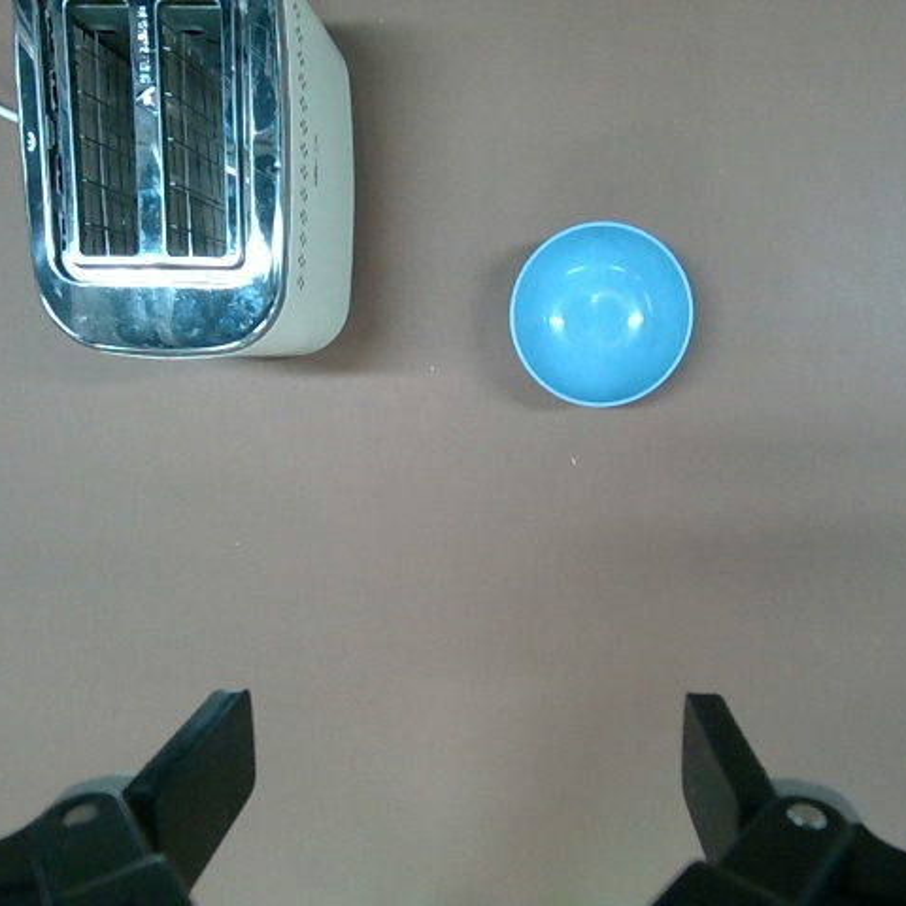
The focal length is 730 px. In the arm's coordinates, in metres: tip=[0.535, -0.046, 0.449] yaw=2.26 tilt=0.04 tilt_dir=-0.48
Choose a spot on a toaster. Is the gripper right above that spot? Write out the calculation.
Toaster: pixel (187, 123)
Spot straight below the gripper: (520, 480)
Error right in the image ≈ -0.200 m
Error up in the image ≈ 0.245 m
Image right, in the arm's axes = (cos(yaw), sin(yaw)) = (cos(2.26), sin(2.26)) = (-0.636, 0.772)
Image up, in the arm's axes = (-sin(yaw), cos(yaw)) = (-0.772, -0.636)
Move = error right × image right + error up × image up = -0.200 × (-0.636, 0.772) + 0.245 × (-0.772, -0.636) = (-0.062, -0.310) m
Target = tip + move = (0.535, -0.046) + (-0.062, -0.310) = (0.473, -0.356) m
Distance to move = √((-0.062)² + (-0.310)²) = 0.316 m
Lined up (within 0.02 m)? 0.316 ≥ 0.02, so no
